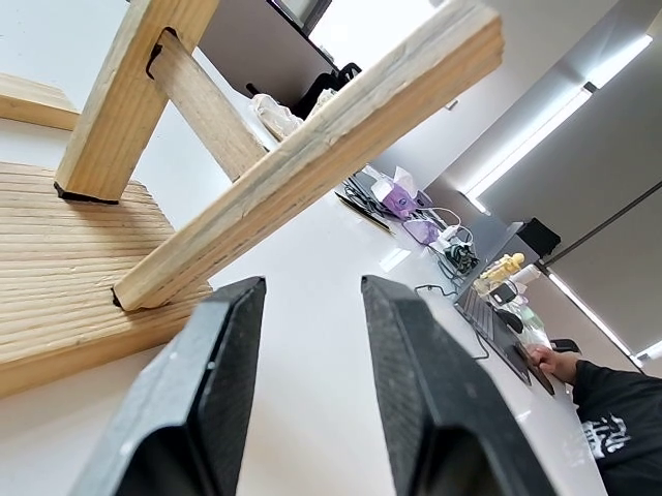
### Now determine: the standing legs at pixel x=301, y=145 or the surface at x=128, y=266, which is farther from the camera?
the surface at x=128, y=266

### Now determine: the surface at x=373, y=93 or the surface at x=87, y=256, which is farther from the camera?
the surface at x=87, y=256

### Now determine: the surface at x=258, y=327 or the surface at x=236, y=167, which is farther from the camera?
the surface at x=236, y=167

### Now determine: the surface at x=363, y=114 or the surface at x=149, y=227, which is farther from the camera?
the surface at x=149, y=227

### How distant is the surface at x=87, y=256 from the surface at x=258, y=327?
14.1 centimeters

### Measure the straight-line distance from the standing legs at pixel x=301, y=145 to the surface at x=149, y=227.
15.5 centimeters

